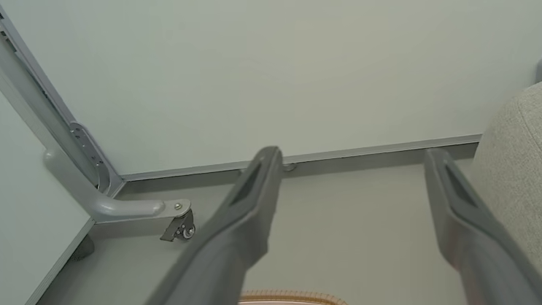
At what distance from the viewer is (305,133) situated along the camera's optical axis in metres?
0.772

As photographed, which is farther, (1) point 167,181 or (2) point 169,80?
(1) point 167,181

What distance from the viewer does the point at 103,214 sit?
0.828 m

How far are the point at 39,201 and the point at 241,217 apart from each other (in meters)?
0.774

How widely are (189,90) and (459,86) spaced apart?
54.0 centimetres

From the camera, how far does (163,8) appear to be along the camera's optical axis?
0.663 metres

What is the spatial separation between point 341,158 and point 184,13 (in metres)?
0.473

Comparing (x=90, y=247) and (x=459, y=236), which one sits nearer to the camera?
(x=459, y=236)

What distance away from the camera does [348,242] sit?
0.677 meters

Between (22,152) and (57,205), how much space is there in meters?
0.121

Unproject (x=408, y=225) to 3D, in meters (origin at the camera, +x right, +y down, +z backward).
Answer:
(0.262, 0.142, -0.658)

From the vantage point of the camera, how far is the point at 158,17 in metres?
0.676

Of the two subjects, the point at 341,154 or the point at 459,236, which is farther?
the point at 341,154

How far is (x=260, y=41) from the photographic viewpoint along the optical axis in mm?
663

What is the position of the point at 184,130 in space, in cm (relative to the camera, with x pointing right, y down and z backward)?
(-18.4, -4.9, -83.1)

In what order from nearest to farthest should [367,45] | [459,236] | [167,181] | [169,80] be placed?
[459,236], [367,45], [169,80], [167,181]

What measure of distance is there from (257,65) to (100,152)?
45.9 centimetres

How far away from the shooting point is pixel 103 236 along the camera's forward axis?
36.38 inches

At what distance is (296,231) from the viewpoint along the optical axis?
742mm

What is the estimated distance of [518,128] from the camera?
0.324 meters

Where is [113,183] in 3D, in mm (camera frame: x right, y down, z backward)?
(-373, 73, -950)

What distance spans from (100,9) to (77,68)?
15.0cm

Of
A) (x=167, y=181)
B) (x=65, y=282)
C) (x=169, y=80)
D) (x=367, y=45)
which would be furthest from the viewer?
(x=167, y=181)
